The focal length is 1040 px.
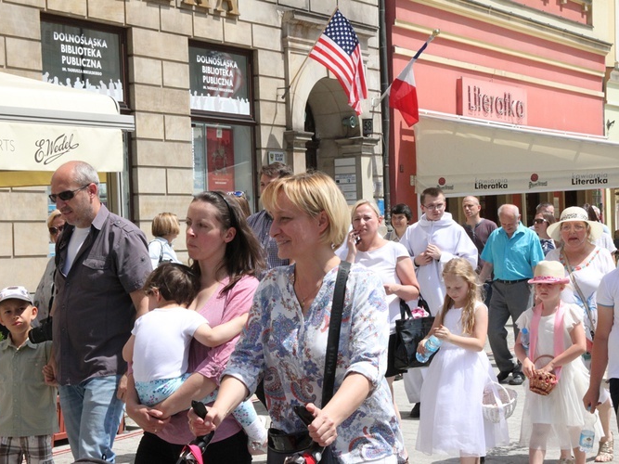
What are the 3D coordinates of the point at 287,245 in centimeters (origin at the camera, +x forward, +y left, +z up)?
(364, 8, -5)

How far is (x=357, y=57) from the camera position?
1717cm

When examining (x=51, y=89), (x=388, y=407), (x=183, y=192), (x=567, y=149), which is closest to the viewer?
(x=388, y=407)

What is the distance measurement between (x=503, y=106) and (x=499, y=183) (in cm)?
487

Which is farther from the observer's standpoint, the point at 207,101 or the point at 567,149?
the point at 567,149

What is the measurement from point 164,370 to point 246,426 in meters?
0.42

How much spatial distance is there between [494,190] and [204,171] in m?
6.24

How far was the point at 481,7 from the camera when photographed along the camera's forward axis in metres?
22.7

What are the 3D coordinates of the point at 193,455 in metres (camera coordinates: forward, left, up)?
(3.45, 0.39, -0.74)

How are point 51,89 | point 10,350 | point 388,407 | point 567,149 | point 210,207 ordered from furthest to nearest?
1. point 567,149
2. point 51,89
3. point 10,350
4. point 210,207
5. point 388,407

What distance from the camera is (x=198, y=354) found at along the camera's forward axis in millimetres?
4475

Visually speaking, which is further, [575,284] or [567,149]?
[567,149]

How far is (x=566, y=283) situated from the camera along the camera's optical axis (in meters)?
7.33

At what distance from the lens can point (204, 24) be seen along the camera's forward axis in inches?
604

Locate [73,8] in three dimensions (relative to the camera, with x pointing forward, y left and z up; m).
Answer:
(13.21, 3.00, 2.84)

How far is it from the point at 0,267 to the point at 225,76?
5.32m

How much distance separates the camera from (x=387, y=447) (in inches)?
139

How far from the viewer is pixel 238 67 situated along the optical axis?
16.3 meters

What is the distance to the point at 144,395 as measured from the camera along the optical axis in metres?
4.42

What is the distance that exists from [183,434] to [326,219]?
1.26m

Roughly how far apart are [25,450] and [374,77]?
14.3 m

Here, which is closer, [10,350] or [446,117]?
[10,350]

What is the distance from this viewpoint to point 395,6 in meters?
19.9
